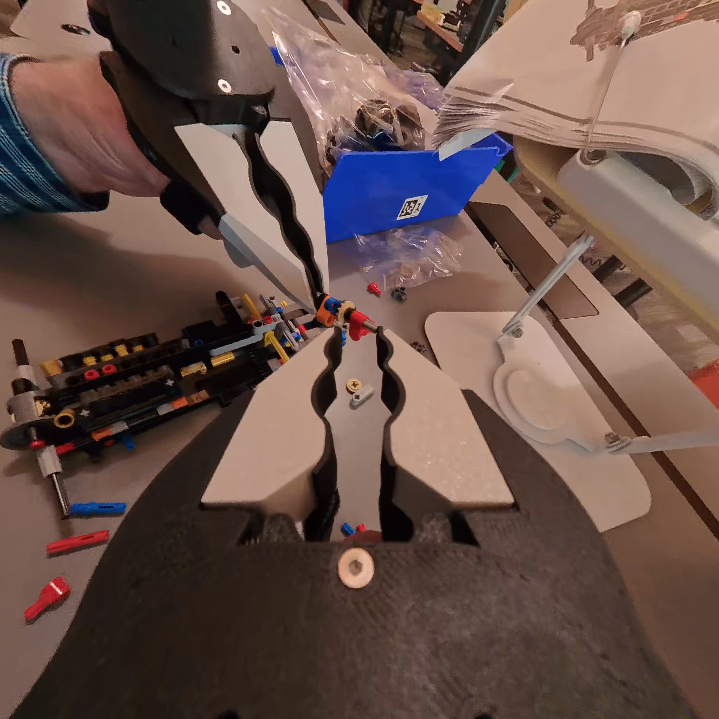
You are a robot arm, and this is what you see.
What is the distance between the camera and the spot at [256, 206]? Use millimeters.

150

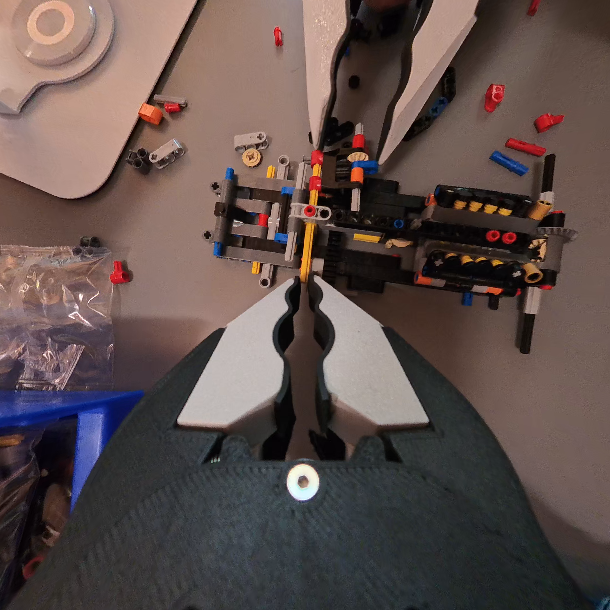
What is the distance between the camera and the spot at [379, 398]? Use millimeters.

69

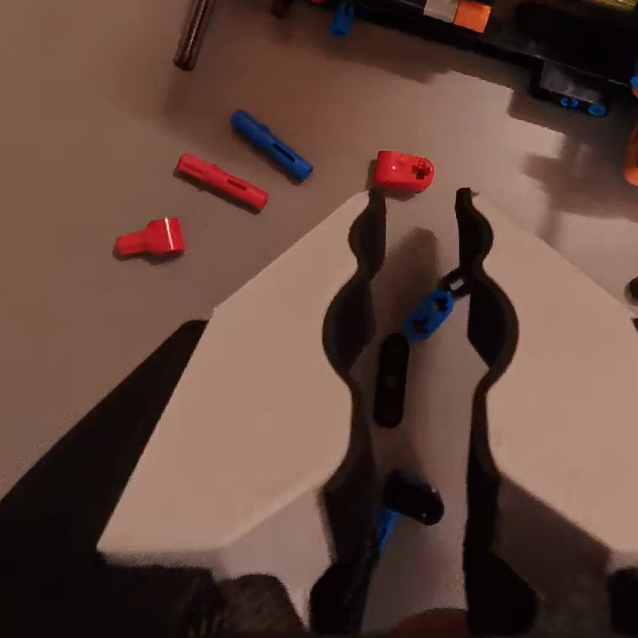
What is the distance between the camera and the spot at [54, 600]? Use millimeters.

67

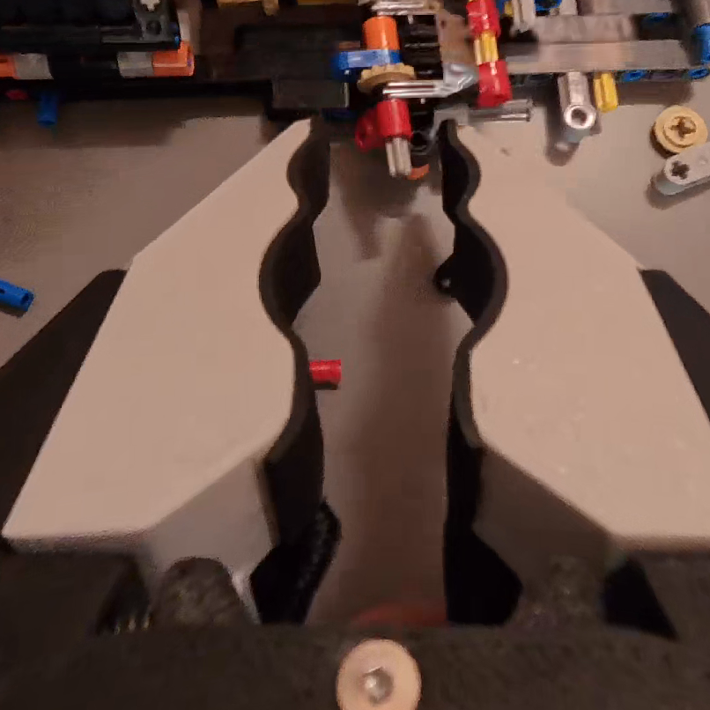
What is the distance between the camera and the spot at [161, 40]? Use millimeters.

147

